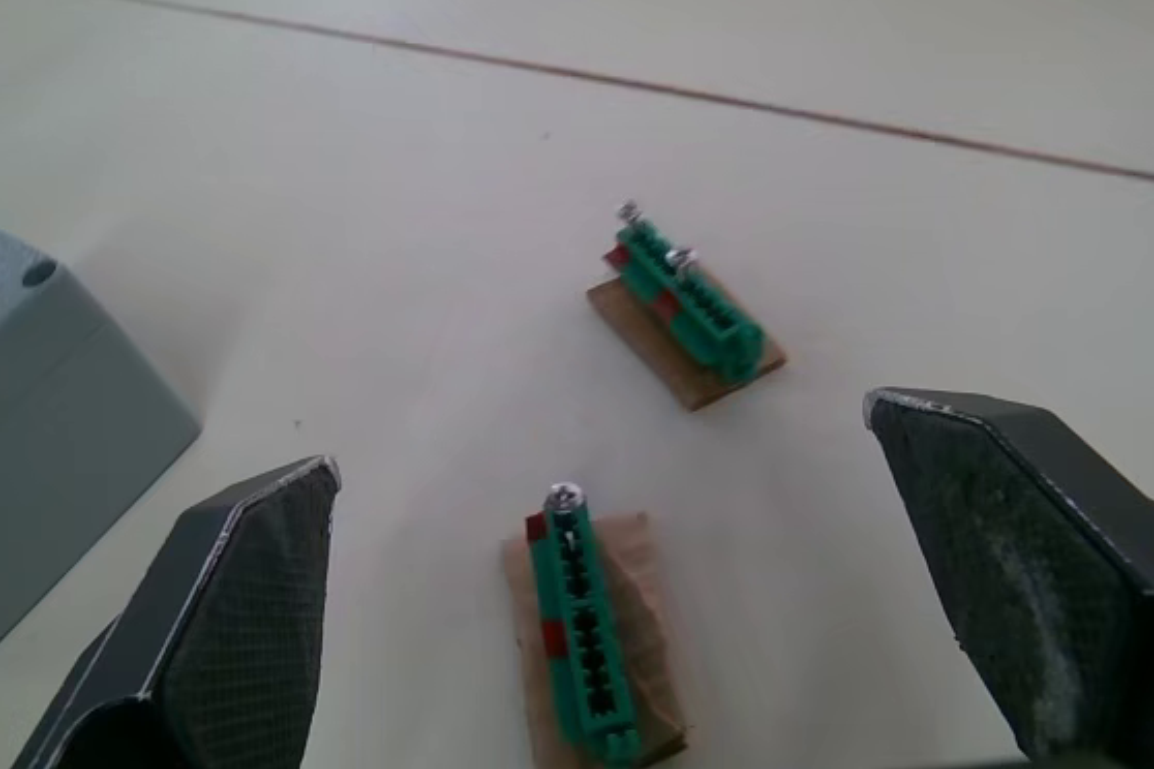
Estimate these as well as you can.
- length of the small green terminal block near (x=590, y=685) (cm): 4.6
- the small green terminal block near (x=590, y=685) depth (from camera) (cm): 12.3
